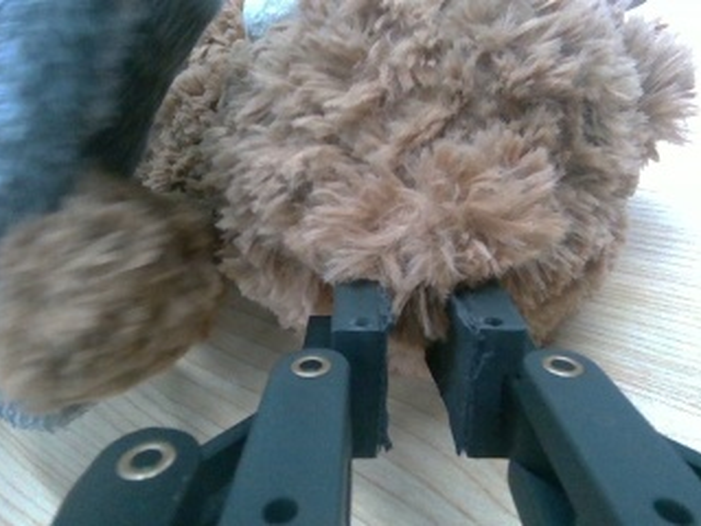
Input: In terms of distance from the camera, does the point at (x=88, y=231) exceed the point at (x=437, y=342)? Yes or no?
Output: Yes.
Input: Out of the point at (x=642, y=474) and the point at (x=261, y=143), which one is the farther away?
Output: The point at (x=261, y=143).
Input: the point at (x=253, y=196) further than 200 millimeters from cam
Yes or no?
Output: No.
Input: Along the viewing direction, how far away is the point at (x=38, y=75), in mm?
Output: 106 millimeters.
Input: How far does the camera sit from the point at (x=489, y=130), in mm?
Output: 86 millimeters.
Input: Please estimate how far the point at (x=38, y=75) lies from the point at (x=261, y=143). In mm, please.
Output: 54 millimeters.
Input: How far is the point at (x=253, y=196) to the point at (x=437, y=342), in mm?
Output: 46 millimeters.
